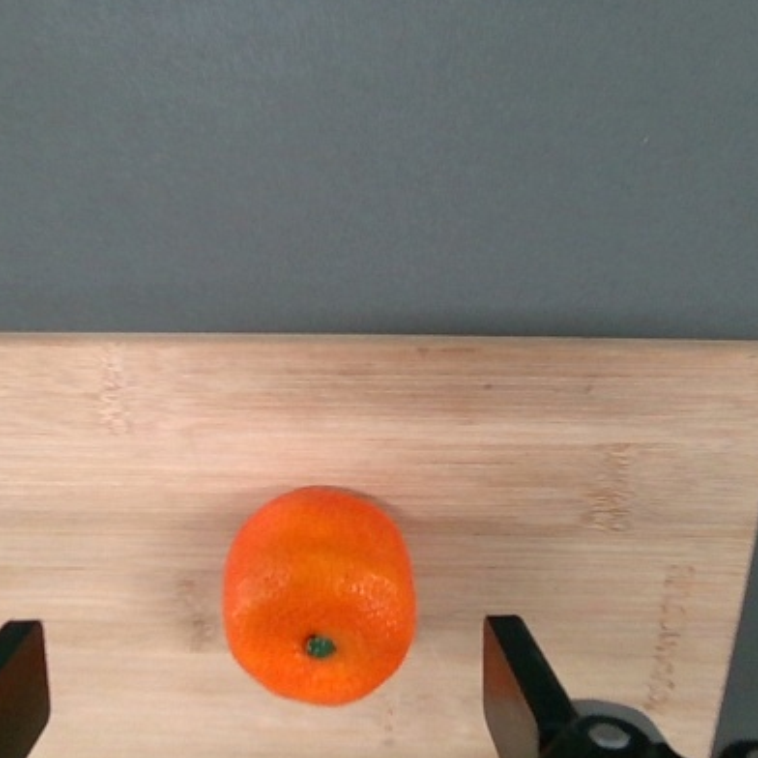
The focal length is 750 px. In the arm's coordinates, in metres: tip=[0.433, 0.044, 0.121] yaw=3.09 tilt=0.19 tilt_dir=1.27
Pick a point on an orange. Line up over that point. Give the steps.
Orange: at (320, 602)
Where the gripper would land: (302, 464)
Offset right in the image ≈ 0.008 m
Offset up in the image ≈ -0.024 m
Image right, in the arm's axes = (cos(yaw), sin(yaw)) = (cos(3.09), sin(3.09)) = (-0.999, 0.052)
Image up, in the arm's axes = (-sin(yaw), cos(yaw)) = (-0.052, -0.999)
Move = offset right × image right + offset up × image up = 0.008 × (-0.999, 0.052) + (-0.024) × (-0.052, -0.999) = (-0.007, 0.024) m
Target = tip + move = (0.433, 0.044) + (-0.007, 0.024) = (0.426, 0.068) m
Length of the move = √((-0.007)² + 0.024²) = 0.025 m
Lined up already (within 0.02 m)? 0.025 ≥ 0.02, so no
